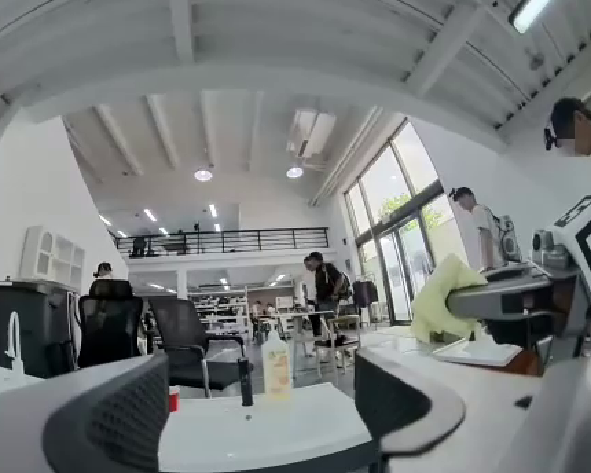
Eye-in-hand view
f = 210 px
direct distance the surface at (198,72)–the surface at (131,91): 52 cm
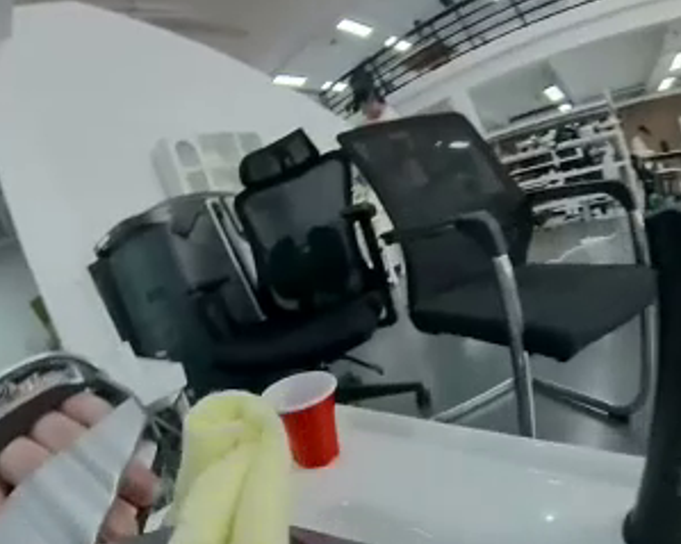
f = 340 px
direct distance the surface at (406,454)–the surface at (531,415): 45 cm
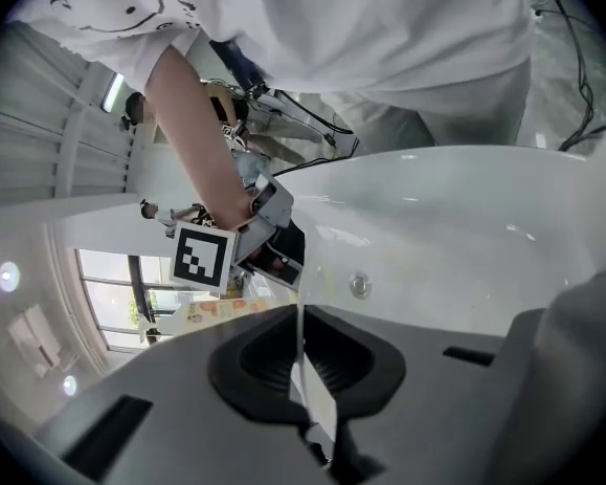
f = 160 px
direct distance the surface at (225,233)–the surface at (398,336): 15 cm
